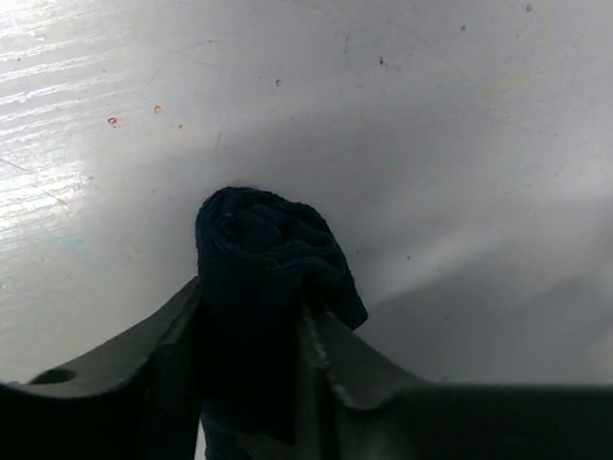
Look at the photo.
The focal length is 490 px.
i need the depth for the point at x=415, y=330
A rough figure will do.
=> Approximately 18 cm.
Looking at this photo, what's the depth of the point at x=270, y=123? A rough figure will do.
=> Approximately 14 cm.
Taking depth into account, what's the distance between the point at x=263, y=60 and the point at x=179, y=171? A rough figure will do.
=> Approximately 4 cm.
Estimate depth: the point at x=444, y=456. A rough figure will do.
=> Approximately 3 cm.
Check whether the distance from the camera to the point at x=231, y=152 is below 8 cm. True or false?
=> False.
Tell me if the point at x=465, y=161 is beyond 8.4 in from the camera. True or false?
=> False.
